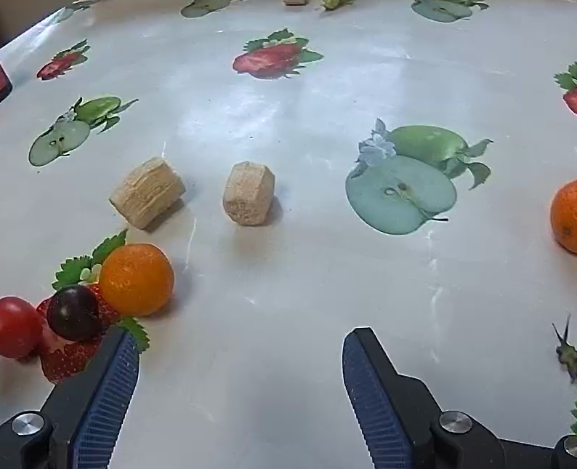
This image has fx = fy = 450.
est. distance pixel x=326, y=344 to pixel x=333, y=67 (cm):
22.7
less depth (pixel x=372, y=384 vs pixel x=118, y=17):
pixel x=372, y=384
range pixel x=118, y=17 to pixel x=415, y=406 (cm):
58.7
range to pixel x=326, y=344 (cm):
18.6
